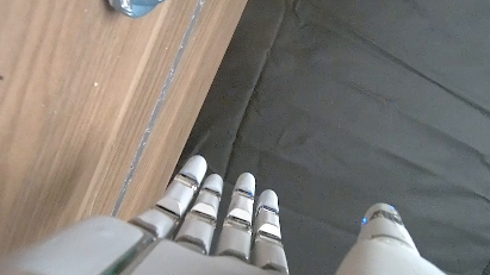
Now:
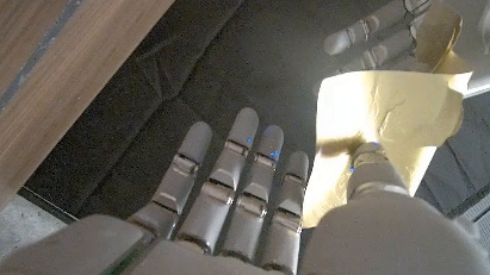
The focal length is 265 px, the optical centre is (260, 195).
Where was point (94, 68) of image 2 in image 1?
[154, 188]
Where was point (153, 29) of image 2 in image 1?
[189, 135]
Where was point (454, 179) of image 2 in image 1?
out of view
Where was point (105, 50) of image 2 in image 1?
[161, 170]
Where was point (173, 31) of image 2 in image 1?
[206, 130]
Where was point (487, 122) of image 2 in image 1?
out of view
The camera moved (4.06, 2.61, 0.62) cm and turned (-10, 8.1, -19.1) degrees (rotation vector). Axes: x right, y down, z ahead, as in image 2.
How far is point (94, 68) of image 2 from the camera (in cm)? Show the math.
Same point in image 1: (154, 188)
Lens distortion: small, but non-square pixels can throw off triangulation
Depth ≈ 42.6 cm
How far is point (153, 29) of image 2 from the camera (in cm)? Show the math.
Same point in image 1: (189, 135)
Lens distortion: small, but non-square pixels can throw off triangulation
Depth ≈ 51.5 cm
